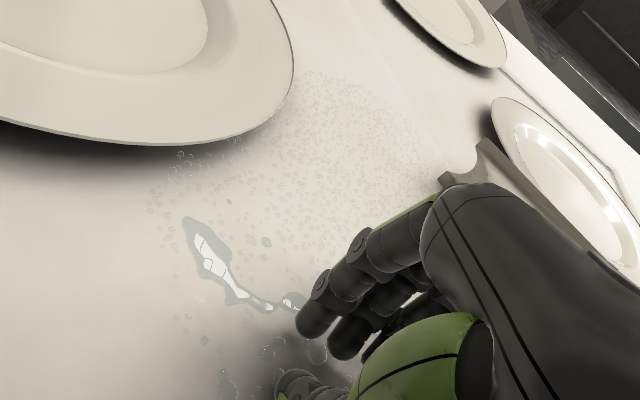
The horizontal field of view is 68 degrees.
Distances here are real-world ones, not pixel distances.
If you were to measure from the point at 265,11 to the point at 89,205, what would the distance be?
0.681ft

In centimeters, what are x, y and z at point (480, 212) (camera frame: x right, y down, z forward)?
(4.0, 0.3, 11.8)

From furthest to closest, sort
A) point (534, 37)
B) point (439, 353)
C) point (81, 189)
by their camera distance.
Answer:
point (534, 37) → point (81, 189) → point (439, 353)

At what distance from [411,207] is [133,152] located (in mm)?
127

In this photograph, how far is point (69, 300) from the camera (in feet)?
0.517

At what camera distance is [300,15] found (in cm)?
40.9

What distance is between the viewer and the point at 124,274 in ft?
0.572

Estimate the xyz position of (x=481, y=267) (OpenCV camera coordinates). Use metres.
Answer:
(0.035, 0.015, 0.103)

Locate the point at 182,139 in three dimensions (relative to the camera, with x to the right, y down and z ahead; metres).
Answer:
(-0.060, -0.026, 0.208)

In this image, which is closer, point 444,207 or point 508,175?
point 444,207

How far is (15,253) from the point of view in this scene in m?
0.156

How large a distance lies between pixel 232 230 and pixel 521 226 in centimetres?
13.9

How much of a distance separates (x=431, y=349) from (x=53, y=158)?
0.161 meters

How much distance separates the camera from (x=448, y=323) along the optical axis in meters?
0.099

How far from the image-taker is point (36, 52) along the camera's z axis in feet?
0.669

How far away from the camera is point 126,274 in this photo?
0.574 feet

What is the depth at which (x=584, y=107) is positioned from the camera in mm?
1216

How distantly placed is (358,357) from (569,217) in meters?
0.380

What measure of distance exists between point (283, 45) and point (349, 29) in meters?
0.163

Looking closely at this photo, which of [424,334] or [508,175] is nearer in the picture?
[424,334]

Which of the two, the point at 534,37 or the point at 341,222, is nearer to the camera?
the point at 341,222

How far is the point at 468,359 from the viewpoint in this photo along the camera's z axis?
0.092m

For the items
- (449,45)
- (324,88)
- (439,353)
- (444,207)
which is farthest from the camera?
(449,45)
